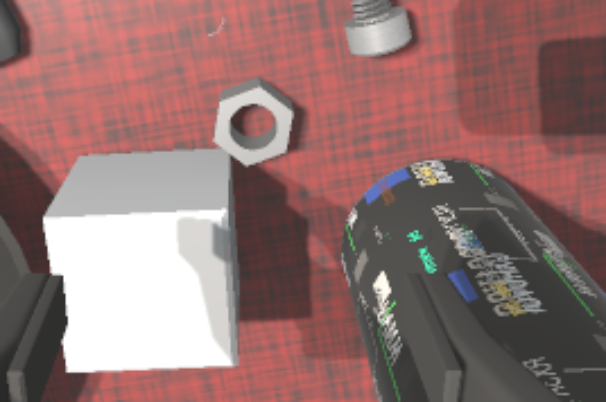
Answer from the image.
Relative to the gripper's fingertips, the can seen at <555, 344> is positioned 53 millimetres to the right, 12 millimetres down and 5 millimetres forward.
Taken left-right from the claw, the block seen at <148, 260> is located 19 millimetres to the left.
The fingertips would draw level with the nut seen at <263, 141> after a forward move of 86 millimetres.
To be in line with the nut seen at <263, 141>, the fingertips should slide 8 millimetres to the right.
